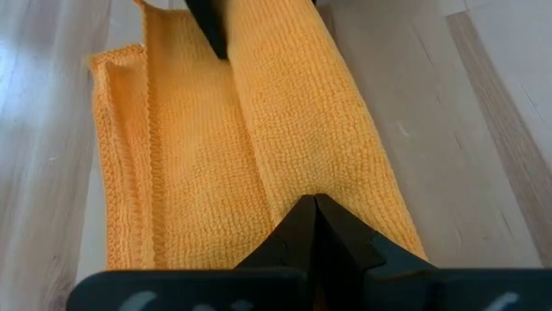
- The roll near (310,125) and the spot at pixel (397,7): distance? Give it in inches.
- 2.4 inches
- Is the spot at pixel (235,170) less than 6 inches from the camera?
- yes
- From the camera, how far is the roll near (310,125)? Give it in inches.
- 4.1 inches
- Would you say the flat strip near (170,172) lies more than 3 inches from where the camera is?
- yes
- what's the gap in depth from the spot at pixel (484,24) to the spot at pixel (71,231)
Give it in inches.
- 1.0 inches
